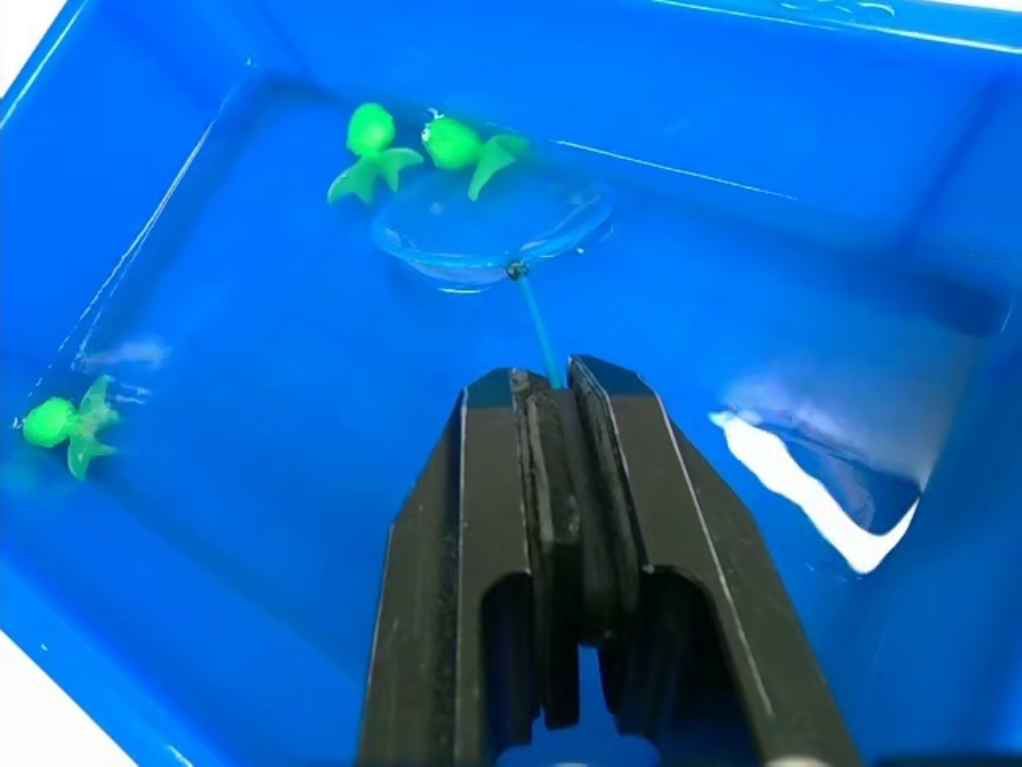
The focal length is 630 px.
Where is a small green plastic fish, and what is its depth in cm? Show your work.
Location: (371, 127)
Edge pixels: (328, 198), (393, 132)
Span in pixels = √((393 - 328)² + (198 - 132)²) = 93 px
Physical span ≈ 3.2 cm
Depth = focal length × physical span / span in pixels = 630 × 3.2 / 93 = 21.7 cm
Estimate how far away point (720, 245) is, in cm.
16.8
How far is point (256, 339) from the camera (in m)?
0.21
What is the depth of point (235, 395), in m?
0.20
